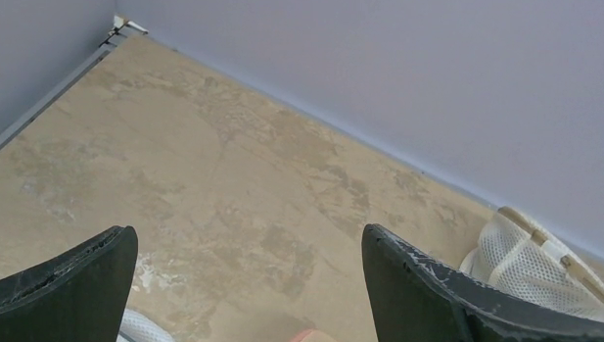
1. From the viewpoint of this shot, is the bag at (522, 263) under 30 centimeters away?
no
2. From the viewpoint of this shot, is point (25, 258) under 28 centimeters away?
no
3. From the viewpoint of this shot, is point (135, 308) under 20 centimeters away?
no
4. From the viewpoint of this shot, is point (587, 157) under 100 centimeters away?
yes
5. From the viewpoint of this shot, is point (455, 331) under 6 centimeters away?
no
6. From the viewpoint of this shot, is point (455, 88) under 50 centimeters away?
no
